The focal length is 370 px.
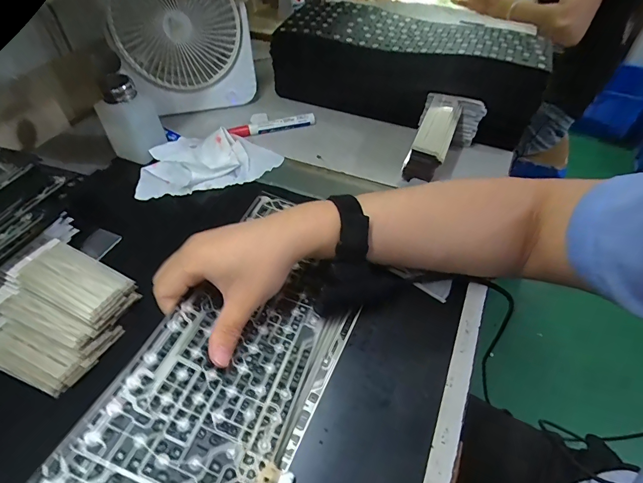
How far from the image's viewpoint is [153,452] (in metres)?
0.235

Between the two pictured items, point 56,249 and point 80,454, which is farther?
point 56,249

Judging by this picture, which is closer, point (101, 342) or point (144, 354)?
point (144, 354)

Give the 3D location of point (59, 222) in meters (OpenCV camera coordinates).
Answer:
(-0.270, -0.019, 0.377)

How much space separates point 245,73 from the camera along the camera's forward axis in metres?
0.570

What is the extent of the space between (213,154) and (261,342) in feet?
0.912

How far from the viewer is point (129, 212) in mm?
447

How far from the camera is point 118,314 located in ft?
1.085

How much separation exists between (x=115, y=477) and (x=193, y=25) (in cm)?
53.2

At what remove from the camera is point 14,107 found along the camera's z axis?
1.736 ft

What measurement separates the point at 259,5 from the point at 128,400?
1044 millimetres

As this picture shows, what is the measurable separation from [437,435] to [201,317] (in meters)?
0.205

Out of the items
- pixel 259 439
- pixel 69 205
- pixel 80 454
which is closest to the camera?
pixel 80 454

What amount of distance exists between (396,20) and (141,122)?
1.312ft

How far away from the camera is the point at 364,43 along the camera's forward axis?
517 mm

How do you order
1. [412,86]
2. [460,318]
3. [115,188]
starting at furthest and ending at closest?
[412,86]
[115,188]
[460,318]

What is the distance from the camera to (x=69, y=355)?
0.308m

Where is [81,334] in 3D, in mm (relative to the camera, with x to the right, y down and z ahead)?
(-203, 78, 310)

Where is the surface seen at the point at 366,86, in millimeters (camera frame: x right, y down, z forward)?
(63, -217, 513)

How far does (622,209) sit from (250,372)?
292 millimetres

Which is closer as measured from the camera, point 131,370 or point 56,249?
point 131,370

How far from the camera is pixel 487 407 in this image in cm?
52.4

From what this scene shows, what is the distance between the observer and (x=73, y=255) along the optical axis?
34.4 cm
